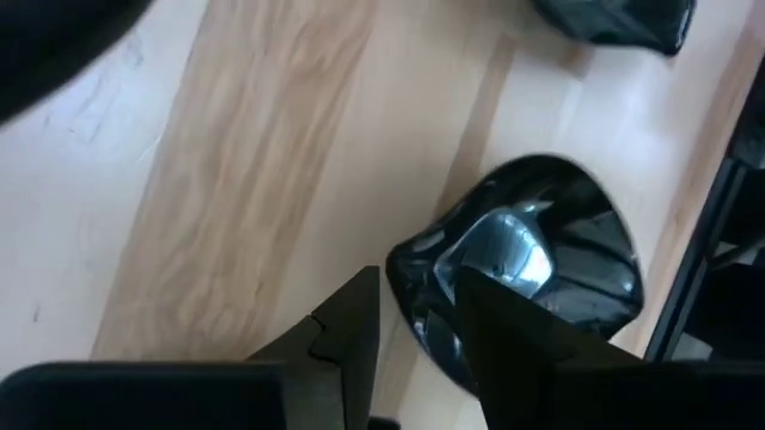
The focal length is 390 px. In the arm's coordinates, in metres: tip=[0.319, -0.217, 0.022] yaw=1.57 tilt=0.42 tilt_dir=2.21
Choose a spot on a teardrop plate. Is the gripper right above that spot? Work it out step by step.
Teardrop plate: at (539, 269)
Where the gripper would land: (413, 282)
Gap right in the picture: about 0.047 m
Gap up in the picture: about -0.001 m
Picture right, in the arm's axes = (cos(yaw), sin(yaw)) = (cos(1.57), sin(1.57)) = (0.001, 1.000)
Picture up, in the arm's axes = (-sin(yaw), cos(yaw)) = (-1.000, 0.001)
Move = gap right * picture right + gap up * picture up = 0.047 * (0.001, 1.000) + (-0.001) * (-1.000, 0.001) = (0.001, 0.047) m
Target = tip + move = (0.319, -0.217) + (0.001, 0.047) = (0.320, -0.170) m
Length of the move = sqrt(0.001^2 + 0.047^2) = 0.047 m
Lined up (within 0.02 m)? 0.047 >= 0.02, so no
